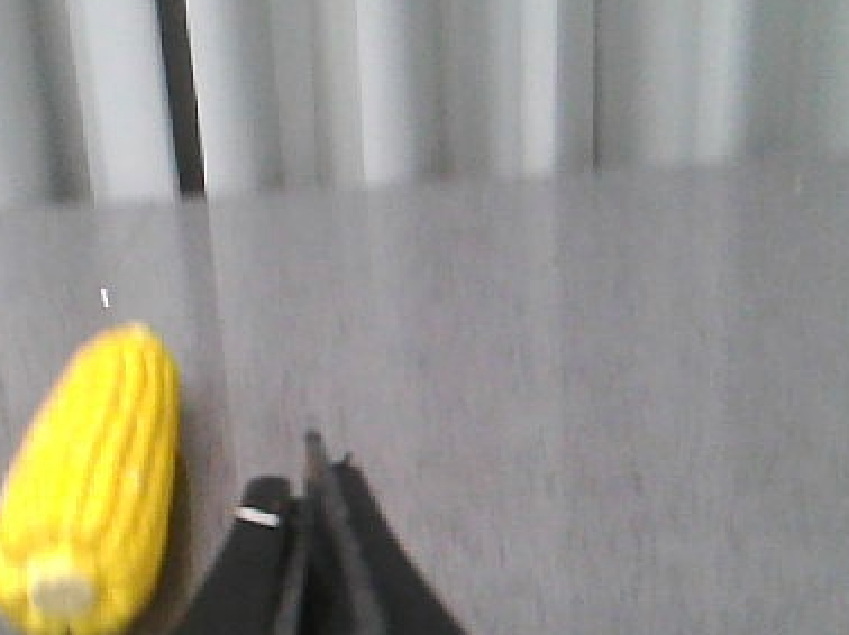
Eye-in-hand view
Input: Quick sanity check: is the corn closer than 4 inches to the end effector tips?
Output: No.
